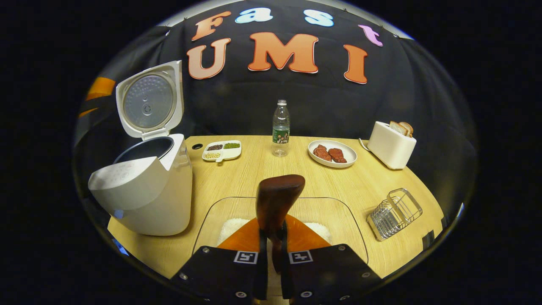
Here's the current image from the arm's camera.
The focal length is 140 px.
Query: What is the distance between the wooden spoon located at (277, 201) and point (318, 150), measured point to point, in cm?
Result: Roughly 47.6cm.
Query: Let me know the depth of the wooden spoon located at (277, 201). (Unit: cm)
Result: The wooden spoon located at (277, 201) sits about 8.0cm away.
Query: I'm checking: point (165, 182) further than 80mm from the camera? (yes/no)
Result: yes
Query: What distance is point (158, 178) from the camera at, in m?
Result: I'd estimate 0.139m.
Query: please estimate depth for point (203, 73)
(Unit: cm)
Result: Somewhere near 57.3cm.
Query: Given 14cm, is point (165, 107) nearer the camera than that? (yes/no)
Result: no
